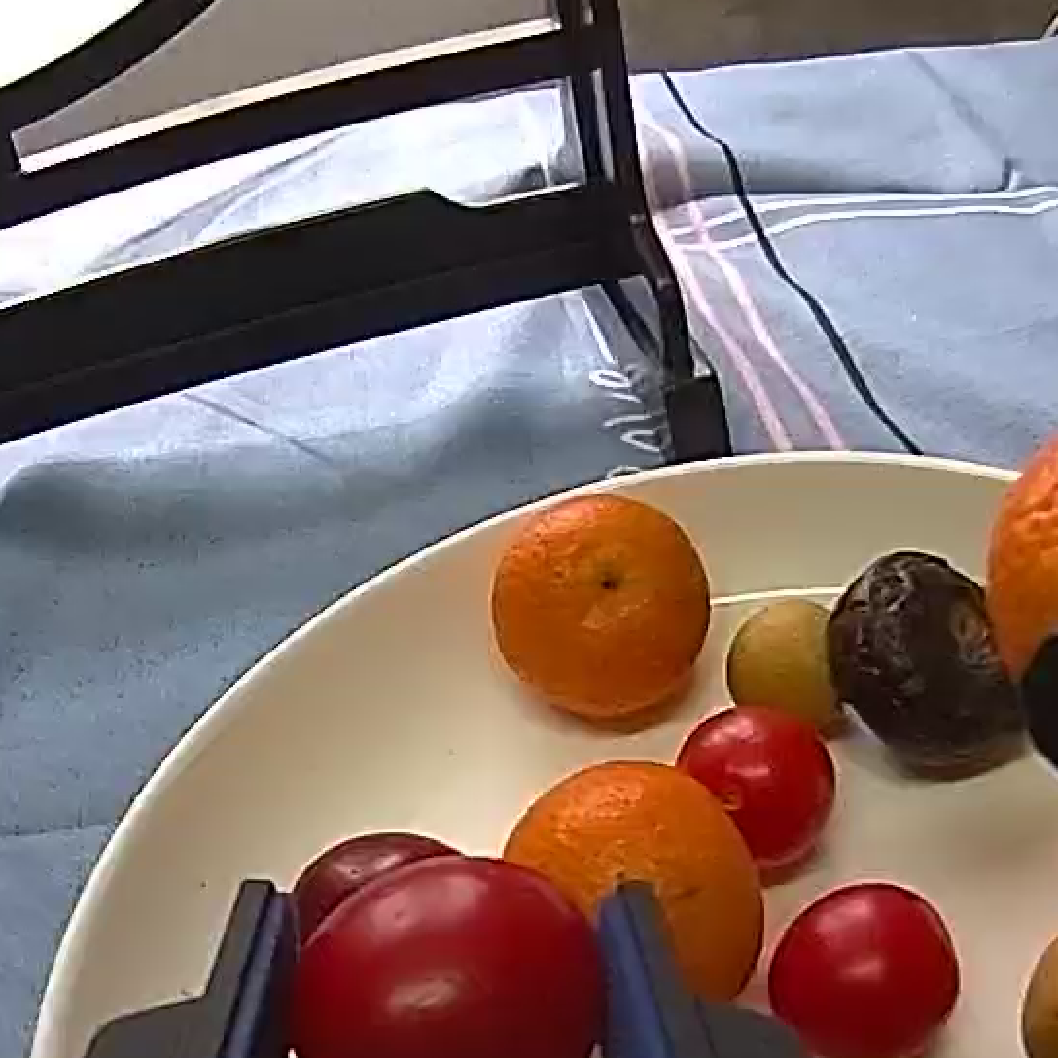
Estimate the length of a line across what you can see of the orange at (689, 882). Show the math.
True size ≈ 4.1 cm
Endpoints: (553, 786), (763, 934)
Size in pixels = √((763 - 553)² + (934 - 786)²) = 257 px
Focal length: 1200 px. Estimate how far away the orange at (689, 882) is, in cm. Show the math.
Distance from the camera = focal length × true size / size in pixels = 1200 × 4.1 / 257 = 19.1 cm
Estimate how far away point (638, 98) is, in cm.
50.9
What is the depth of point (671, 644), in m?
0.23
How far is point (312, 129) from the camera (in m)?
0.31
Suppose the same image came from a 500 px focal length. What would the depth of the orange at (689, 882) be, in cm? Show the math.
Distance from the camera = focal length × true size / size in pixels = 500 × 4.1 / 257 = 8.0 cm
